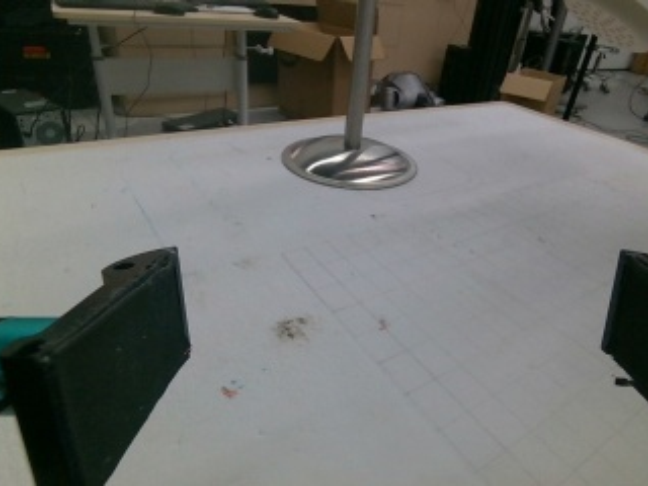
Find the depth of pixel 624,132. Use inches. 118.6 inches
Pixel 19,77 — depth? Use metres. 2.366 metres
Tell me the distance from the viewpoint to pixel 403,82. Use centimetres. 261.6 centimetres
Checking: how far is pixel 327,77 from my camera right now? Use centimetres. 231.2 centimetres
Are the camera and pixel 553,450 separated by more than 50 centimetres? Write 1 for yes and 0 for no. 0
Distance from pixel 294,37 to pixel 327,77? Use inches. 11.1 inches
